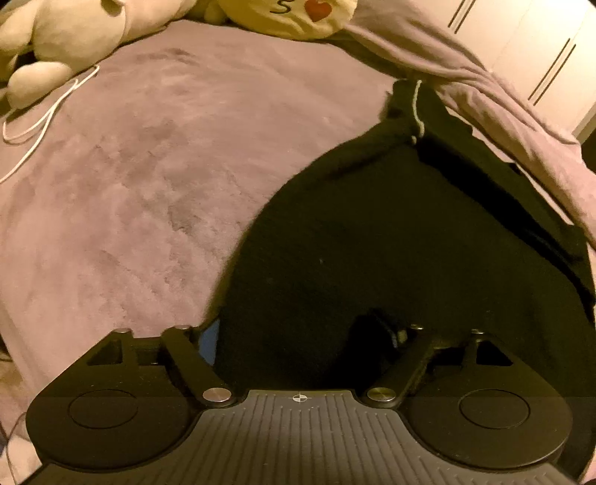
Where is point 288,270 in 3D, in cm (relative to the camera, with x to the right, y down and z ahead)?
(-0.6, 1.3, 15.4)

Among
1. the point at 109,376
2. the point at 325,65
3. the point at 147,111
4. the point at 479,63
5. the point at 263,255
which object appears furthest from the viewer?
the point at 479,63

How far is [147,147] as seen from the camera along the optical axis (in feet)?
0.638

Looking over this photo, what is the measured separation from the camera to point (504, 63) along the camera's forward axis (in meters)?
1.267

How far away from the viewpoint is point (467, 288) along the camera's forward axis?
19.4 centimetres

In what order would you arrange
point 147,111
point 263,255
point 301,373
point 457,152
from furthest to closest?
point 457,152
point 147,111
point 263,255
point 301,373

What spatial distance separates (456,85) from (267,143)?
587mm

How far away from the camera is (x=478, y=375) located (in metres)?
0.061

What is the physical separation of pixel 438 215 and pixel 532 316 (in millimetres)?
148

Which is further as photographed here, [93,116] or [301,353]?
[93,116]

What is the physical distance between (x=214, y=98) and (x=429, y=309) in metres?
0.277

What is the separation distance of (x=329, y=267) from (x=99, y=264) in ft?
0.481

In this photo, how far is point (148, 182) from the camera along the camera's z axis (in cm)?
18.2

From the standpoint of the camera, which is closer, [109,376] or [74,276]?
[109,376]

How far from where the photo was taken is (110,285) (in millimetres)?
141

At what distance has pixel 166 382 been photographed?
61mm

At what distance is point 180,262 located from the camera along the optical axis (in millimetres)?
163

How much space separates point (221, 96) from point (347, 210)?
190 millimetres

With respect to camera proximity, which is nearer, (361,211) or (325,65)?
(361,211)

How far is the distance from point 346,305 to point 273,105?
229 mm

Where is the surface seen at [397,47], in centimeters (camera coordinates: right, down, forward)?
(23.2, -46.9, 50.4)

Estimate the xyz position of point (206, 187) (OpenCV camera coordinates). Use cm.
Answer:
(-6.7, -4.4, 19.3)

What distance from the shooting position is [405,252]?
19.2cm
